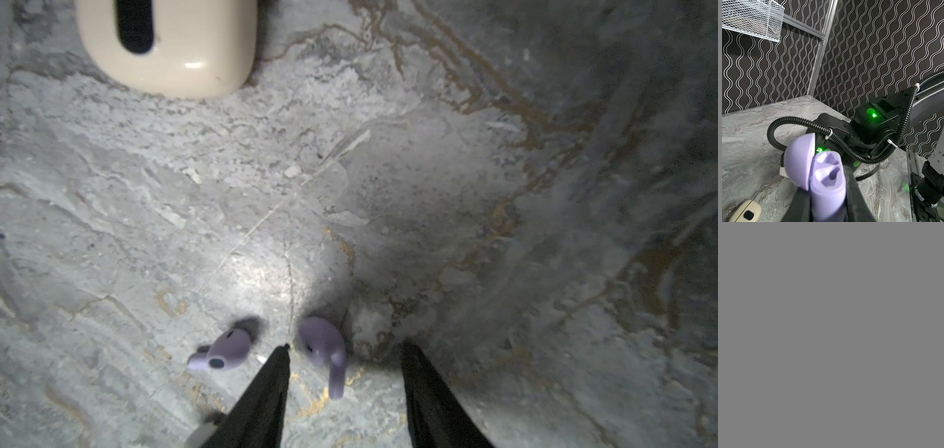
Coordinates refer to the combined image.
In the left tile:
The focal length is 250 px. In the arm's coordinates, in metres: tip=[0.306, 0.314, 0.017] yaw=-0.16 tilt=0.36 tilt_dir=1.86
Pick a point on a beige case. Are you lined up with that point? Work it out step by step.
Beige case: pixel (166, 47)
Going straight down, the gripper lands at: (344, 358)
Error right in the image: about -0.047 m
Error up in the image: about 0.098 m
Image right, in the arm's axes = (cos(yaw), sin(yaw)) = (cos(-0.16), sin(-0.16)) = (0.987, -0.159)
Image up, in the arm's axes = (-sin(yaw), cos(yaw)) = (0.159, 0.987)
Move = error right * image right + error up * image up = -0.047 * (0.987, -0.159) + 0.098 * (0.159, 0.987) = (-0.031, 0.104) m
New position = tip + move = (0.306, 0.314) + (-0.031, 0.104) = (0.275, 0.418) m
Length of the move = sqrt((-0.031)^2 + 0.104^2) = 0.109 m
Lined up (within 0.02 m)? 0.109 >= 0.02, so no
